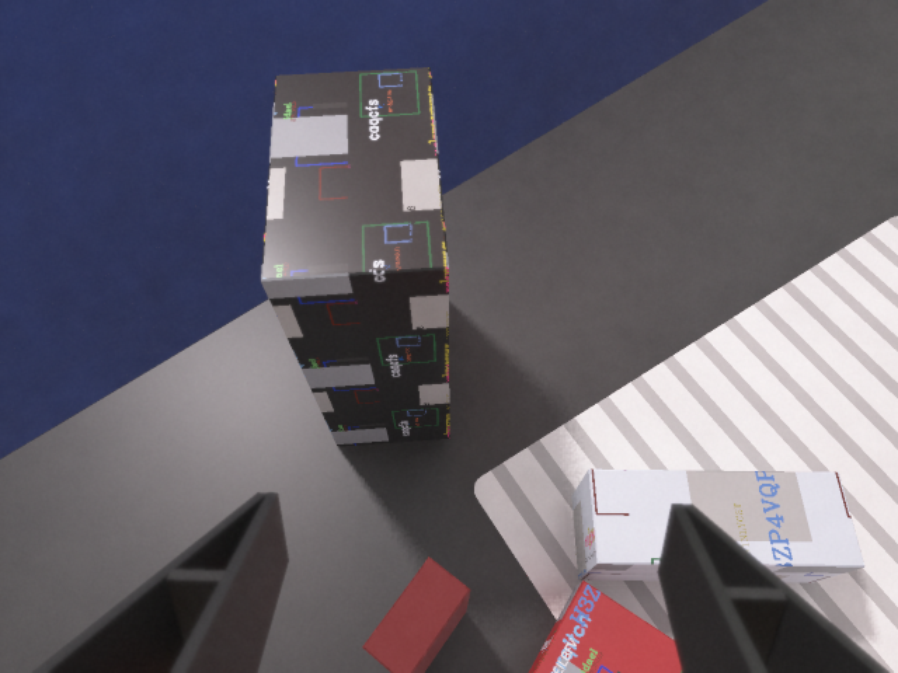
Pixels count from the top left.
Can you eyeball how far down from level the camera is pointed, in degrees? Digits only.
62

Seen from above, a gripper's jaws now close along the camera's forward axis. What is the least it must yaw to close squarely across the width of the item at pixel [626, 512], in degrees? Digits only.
1

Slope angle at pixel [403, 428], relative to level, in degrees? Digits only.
90

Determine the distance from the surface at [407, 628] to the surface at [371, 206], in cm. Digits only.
18

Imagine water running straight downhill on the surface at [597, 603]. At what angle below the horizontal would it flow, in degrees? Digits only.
0

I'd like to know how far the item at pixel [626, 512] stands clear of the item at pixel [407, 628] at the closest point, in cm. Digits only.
7

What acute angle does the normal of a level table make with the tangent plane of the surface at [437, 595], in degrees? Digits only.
90

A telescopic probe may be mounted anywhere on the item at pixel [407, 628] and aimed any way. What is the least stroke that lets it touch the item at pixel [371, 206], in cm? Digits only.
9

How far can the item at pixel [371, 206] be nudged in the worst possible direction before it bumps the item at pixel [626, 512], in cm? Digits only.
8

